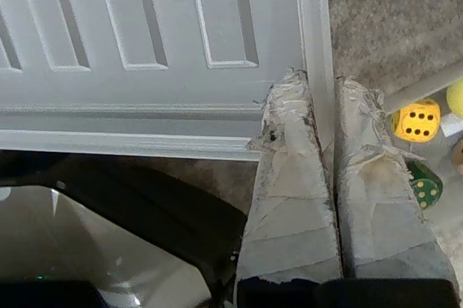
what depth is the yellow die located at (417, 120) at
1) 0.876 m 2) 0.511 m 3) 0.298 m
2) 0.511 m
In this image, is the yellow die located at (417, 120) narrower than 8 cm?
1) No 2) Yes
2) Yes
